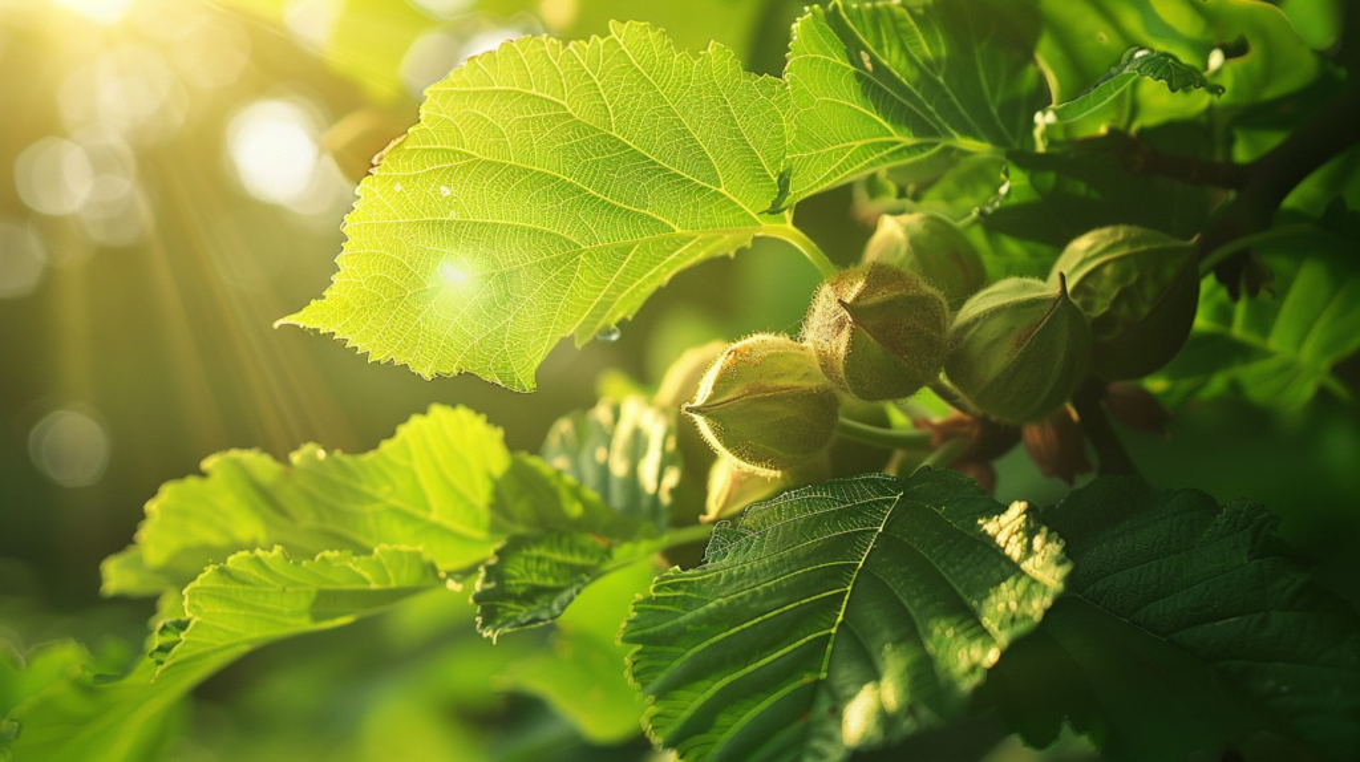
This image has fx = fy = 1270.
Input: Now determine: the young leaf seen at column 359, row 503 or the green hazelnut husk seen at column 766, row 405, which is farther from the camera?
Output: The young leaf.
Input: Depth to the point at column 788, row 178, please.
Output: Approximately 0.165 metres.
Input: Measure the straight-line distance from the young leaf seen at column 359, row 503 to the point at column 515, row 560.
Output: Approximately 0.044 metres.
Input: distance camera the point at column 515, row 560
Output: Approximately 0.186 metres.
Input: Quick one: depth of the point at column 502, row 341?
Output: Approximately 0.172 metres.
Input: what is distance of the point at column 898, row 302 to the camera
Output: Approximately 0.164 metres.
